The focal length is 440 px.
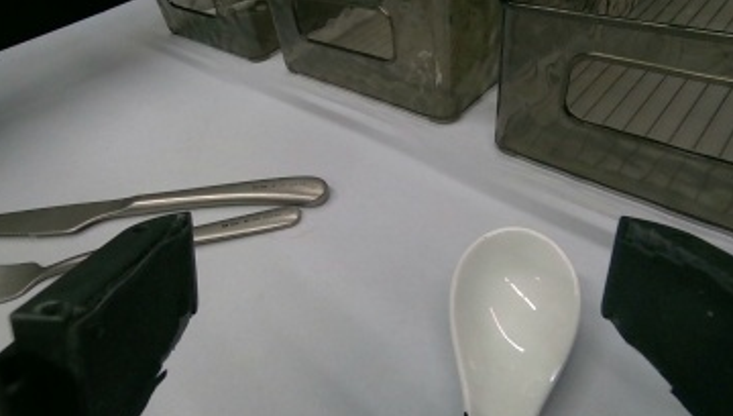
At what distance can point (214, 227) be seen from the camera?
0.705ft

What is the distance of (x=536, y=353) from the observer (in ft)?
0.464

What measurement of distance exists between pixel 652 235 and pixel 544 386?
3.09 inches

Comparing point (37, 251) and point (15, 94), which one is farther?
point (15, 94)

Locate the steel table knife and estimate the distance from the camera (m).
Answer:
[137,204], 0.235 m

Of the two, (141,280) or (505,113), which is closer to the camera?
(141,280)

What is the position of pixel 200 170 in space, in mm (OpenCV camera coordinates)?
(-98, -22, 257)

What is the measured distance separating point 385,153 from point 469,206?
59 mm

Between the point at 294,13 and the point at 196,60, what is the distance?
13.3 centimetres

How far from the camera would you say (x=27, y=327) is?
54 mm

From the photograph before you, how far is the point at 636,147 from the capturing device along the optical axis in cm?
17.9

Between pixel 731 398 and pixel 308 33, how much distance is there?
0.281m

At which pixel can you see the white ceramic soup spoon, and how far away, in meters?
(514, 308), 0.153 meters

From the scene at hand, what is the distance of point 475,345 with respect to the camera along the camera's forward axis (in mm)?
150

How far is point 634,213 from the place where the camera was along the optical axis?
0.189 meters

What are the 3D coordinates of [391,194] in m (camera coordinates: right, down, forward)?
(0.012, -0.007, 0.218)

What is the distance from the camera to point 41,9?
51.4 centimetres

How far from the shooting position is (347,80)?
0.287 m

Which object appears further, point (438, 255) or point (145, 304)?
point (438, 255)

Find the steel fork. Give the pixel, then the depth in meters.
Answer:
(45,266), 0.219 meters
